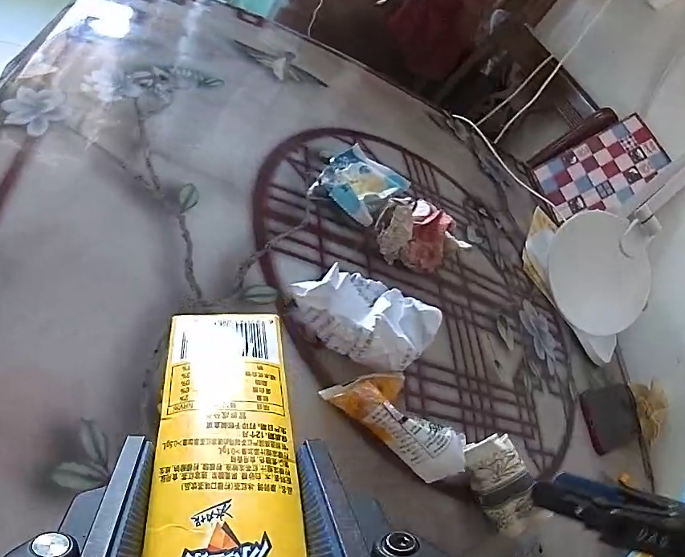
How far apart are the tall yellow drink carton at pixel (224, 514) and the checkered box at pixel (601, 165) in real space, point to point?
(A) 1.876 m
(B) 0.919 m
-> B
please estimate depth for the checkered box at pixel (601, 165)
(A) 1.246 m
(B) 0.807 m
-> B
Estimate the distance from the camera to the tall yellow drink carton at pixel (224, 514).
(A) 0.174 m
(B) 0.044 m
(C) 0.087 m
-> C
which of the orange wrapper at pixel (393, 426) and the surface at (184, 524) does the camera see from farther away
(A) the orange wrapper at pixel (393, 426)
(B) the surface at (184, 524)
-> A
